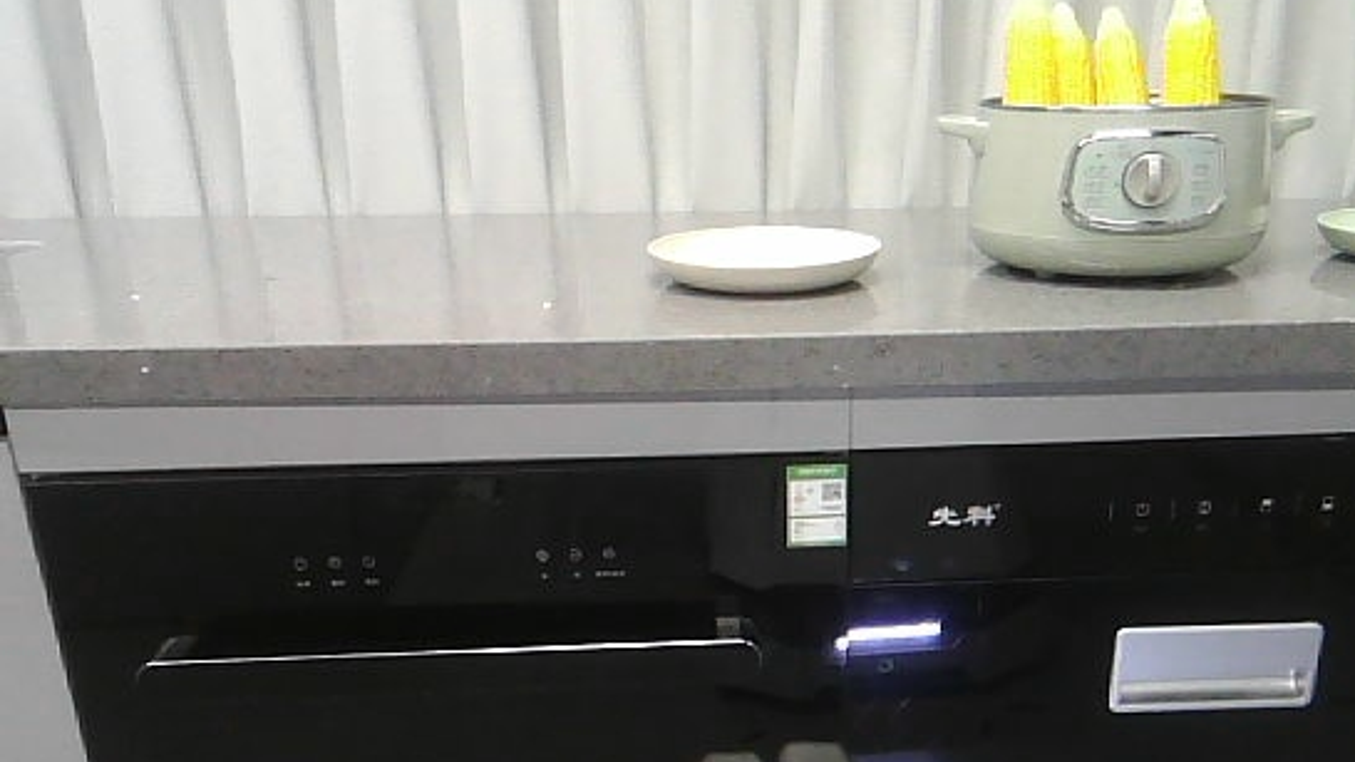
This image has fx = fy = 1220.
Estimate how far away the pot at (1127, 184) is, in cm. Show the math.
Real size ≈ 12.2 cm
Endpoints: (1126, 107), (1129, 273)
Size in the image = √((1129 − 1126)² + (273 − 107)²) = 166 px
Depth = focal length × real size / size in the image = 1220 × 12.2 / 166 = 89.7 cm
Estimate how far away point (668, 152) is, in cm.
141.4
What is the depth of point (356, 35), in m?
1.335
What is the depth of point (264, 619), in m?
0.914
